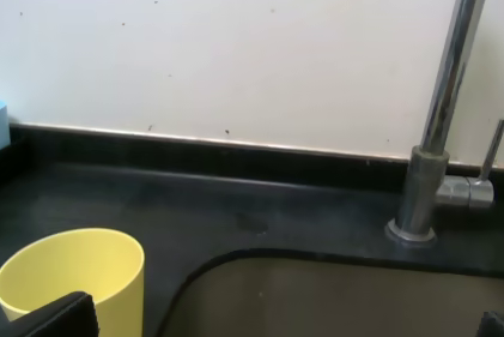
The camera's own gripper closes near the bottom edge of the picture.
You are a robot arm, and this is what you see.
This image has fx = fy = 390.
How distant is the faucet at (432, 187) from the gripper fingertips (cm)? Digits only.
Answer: 32.7
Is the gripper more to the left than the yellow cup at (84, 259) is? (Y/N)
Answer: N.
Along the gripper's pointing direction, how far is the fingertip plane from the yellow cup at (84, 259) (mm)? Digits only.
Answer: 134
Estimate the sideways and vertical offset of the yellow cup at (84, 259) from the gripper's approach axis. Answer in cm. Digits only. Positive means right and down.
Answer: [-13.7, 9.1]
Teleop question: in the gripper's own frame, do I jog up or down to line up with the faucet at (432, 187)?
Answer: down
